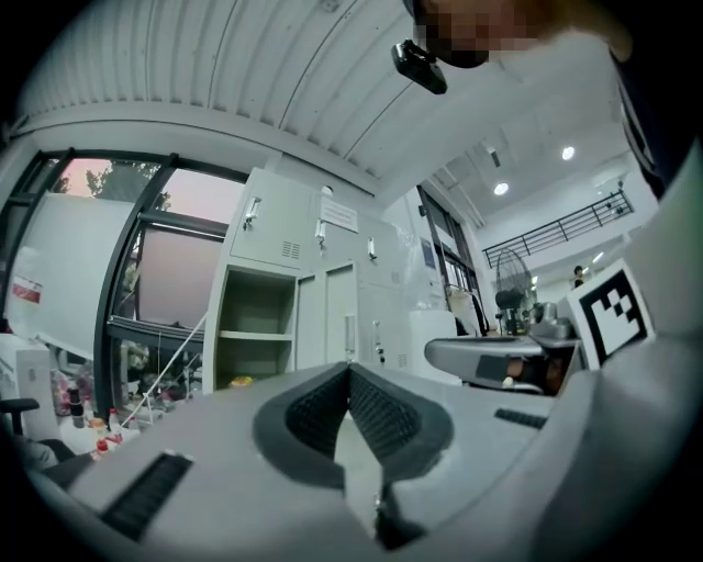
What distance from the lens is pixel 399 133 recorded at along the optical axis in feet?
4.052

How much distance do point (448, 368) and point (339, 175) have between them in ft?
6.085

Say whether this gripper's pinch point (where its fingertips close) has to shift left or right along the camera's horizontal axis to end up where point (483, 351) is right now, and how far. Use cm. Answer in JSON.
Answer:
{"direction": "right", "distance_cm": 8.8}

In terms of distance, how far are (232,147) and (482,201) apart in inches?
275.23

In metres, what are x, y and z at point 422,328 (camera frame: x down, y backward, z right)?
(0.258, -0.843, 0.392)

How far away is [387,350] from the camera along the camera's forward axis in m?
0.724

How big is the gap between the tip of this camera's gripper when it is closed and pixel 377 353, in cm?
64.2

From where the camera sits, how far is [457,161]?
11.326ft

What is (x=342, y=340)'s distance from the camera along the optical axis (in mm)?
417

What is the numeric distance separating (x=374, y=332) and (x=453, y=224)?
568.0 centimetres

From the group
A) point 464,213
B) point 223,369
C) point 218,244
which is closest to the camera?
point 223,369

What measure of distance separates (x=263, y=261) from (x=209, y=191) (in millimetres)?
1342

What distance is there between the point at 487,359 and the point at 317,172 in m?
1.797

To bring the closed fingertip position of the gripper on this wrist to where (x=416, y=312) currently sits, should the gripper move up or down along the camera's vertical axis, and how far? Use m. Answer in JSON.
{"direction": "down", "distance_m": 0.119}

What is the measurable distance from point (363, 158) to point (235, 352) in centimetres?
201.9

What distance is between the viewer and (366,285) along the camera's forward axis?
0.762m

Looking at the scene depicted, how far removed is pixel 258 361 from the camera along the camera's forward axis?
2.486ft

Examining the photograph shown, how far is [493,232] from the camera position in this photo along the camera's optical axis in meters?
5.030

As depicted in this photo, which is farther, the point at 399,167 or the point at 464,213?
the point at 464,213

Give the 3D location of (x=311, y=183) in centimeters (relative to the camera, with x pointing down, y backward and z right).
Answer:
(-87.9, -134.3, -35.0)

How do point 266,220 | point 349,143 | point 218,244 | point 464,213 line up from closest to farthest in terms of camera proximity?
point 266,220 < point 218,244 < point 349,143 < point 464,213

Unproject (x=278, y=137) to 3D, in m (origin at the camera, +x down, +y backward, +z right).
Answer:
(-1.300, -1.146, -0.648)

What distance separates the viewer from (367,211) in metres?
1.678

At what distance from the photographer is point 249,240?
51.6 cm

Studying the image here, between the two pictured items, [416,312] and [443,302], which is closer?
[416,312]

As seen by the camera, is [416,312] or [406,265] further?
[406,265]

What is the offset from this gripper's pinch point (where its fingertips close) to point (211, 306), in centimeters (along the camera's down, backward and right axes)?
(2.1, -28.8, -41.2)
